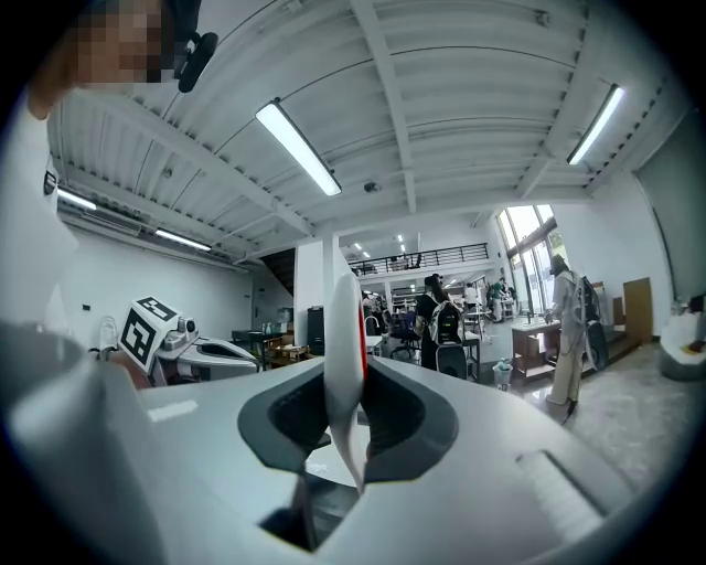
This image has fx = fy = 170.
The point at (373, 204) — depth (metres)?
about 2.62 m
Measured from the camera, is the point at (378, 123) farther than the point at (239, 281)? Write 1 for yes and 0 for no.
0
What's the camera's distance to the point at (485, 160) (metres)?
about 1.55 m
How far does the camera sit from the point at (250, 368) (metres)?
about 0.19 m
